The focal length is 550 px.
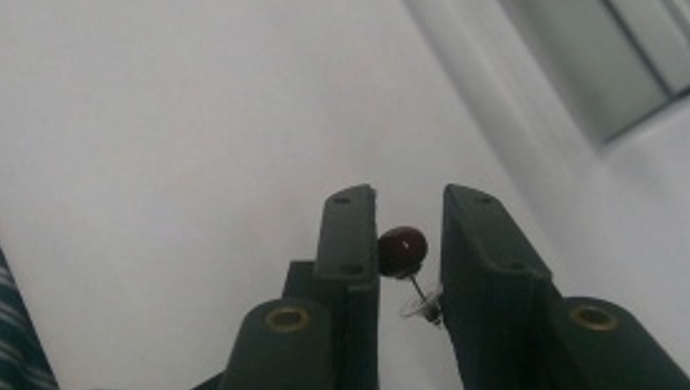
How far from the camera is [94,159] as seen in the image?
153 mm

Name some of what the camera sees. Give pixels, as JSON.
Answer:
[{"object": "small dark red bead stud", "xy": [401, 250]}]

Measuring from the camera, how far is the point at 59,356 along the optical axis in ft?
0.465

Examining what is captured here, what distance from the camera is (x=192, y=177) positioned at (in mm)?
154

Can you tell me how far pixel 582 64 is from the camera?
0.164 meters

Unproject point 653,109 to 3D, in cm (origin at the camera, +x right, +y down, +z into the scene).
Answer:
(9.3, -2.6, 16.3)

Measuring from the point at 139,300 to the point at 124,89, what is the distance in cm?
6.1

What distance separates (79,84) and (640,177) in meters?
0.165

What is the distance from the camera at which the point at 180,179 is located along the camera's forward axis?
0.503ft

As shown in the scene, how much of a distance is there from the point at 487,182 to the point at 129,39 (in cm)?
11.3

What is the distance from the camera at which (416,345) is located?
0.479 ft

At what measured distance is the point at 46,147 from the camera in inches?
6.05

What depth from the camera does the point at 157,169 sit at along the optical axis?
0.504ft

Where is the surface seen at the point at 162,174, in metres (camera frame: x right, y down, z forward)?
(-0.051, -0.006, 0.153)

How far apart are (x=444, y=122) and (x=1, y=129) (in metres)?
0.126
